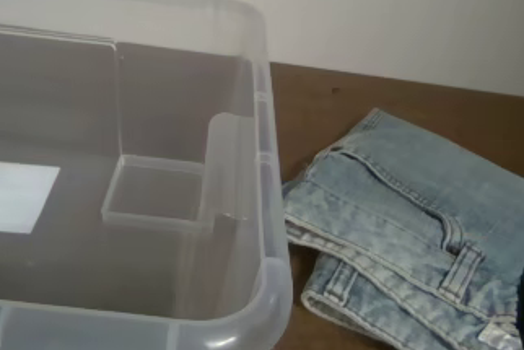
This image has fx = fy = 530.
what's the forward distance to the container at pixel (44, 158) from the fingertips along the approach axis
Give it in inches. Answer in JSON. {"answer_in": 11.0}
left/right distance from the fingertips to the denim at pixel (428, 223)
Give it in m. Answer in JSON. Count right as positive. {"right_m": 0.136}
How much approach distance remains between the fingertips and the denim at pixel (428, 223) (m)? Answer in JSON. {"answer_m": 0.217}
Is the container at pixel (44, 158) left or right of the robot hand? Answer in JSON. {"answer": "left"}
